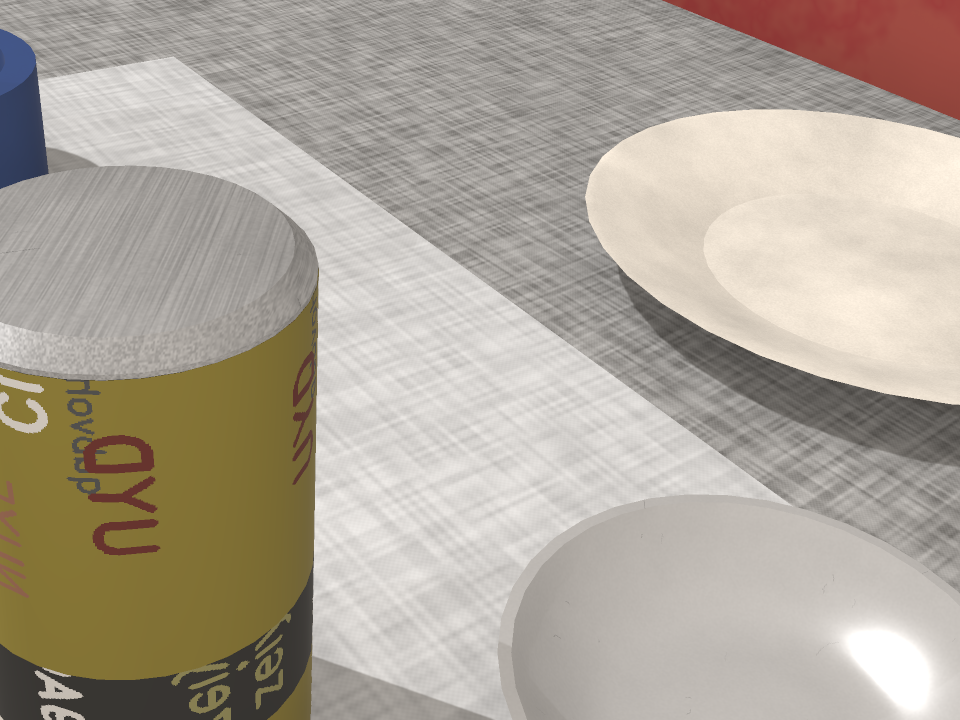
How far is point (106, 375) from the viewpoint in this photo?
189mm

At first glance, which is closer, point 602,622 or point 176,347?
point 176,347

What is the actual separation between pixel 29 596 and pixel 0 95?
26.8 centimetres

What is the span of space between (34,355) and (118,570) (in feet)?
0.138

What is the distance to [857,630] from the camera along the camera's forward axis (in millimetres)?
312

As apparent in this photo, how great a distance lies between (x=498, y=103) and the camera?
0.590 meters

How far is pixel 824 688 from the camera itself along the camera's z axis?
303mm

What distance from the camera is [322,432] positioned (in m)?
0.374

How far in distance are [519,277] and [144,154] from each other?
6.59 inches

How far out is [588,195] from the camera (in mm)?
471

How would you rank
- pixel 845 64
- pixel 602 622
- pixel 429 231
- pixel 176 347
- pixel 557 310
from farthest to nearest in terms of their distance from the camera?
1. pixel 845 64
2. pixel 429 231
3. pixel 557 310
4. pixel 602 622
5. pixel 176 347

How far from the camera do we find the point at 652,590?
0.317 meters

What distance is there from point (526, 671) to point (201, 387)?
0.385 feet

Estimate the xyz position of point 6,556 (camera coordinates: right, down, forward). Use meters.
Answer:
(-0.079, 0.033, 0.214)

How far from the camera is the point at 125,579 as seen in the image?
0.212 meters

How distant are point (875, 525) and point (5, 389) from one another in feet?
0.828

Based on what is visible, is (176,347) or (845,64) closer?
(176,347)

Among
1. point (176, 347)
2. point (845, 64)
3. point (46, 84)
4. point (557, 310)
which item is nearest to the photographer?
point (176, 347)

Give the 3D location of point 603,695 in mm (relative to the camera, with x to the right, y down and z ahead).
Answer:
(28, 77, 294)

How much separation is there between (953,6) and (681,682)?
42.7 cm

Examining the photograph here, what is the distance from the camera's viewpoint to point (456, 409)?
38.9 cm

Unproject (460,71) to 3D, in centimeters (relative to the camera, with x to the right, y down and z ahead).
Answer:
(-0.9, -13.9, 61.8)
